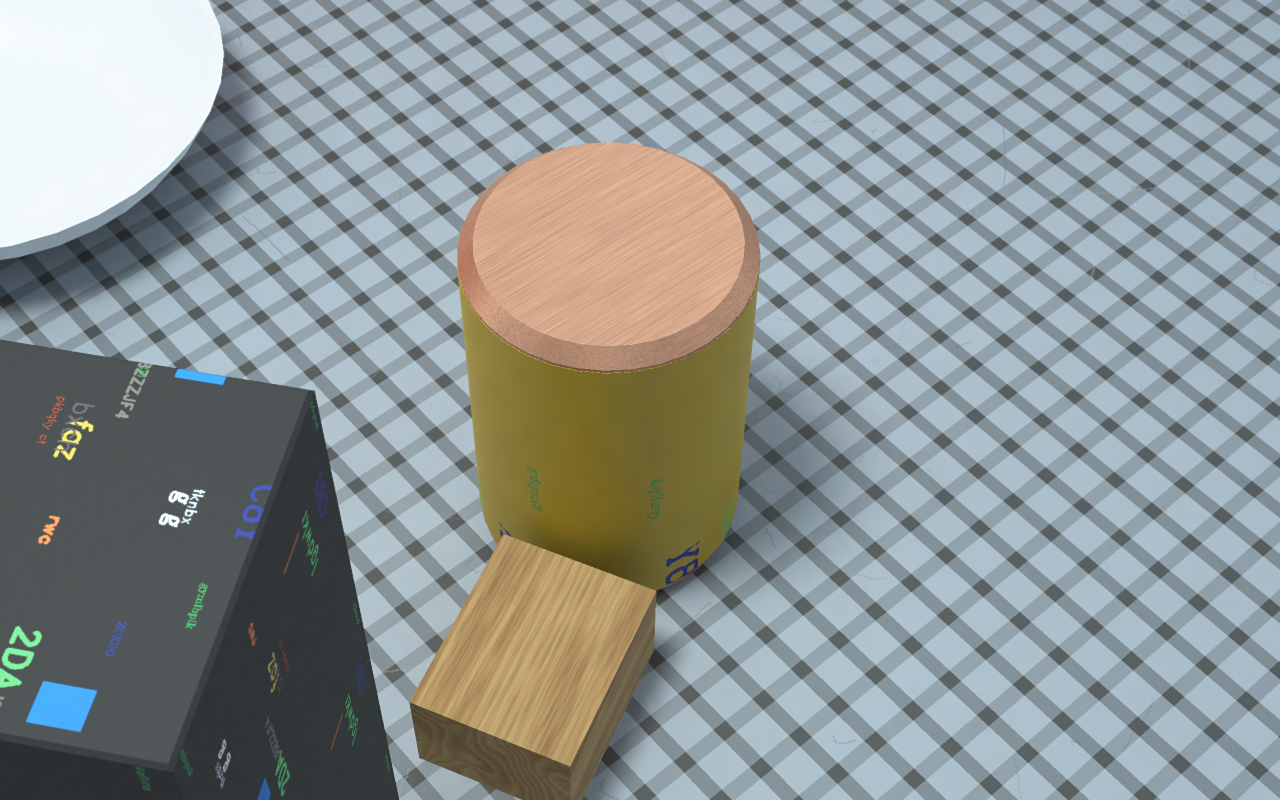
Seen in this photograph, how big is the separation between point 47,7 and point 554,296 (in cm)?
29.2

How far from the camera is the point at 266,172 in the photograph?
2.033 feet

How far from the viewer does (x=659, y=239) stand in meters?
0.46

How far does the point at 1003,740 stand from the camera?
0.50 meters

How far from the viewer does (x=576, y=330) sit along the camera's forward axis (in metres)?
0.44

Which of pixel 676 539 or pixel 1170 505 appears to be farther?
pixel 1170 505

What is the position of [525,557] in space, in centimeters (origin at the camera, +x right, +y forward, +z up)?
(-3.0, 49.5, -4.1)

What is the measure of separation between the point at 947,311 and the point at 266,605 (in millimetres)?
332

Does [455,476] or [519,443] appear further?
[455,476]

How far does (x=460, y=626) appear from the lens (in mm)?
482

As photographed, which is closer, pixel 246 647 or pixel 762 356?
pixel 246 647

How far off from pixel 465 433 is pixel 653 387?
4.92 inches

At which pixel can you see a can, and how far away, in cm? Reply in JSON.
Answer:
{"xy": [610, 356], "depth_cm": 43.7}

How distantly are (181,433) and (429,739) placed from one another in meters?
0.20

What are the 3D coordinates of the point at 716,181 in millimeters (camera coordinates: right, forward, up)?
(19, 469, 54)

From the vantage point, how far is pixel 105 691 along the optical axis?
0.27 m

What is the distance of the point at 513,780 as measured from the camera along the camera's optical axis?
0.48 m

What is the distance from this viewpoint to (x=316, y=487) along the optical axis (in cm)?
31.9
